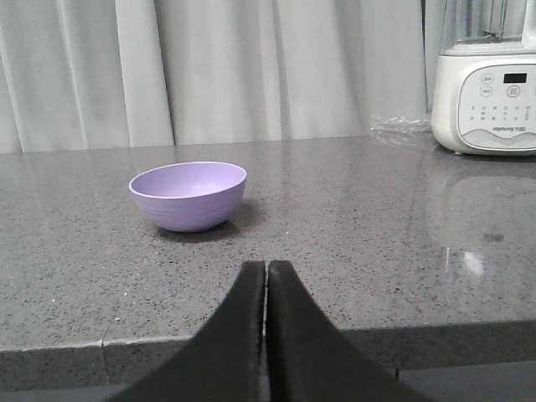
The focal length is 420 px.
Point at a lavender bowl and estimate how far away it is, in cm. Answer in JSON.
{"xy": [187, 186], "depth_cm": 53.7}
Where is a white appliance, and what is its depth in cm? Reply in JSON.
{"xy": [484, 96], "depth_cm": 64.6}
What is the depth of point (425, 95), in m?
0.91
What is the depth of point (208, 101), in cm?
89.9
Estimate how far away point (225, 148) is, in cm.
86.4
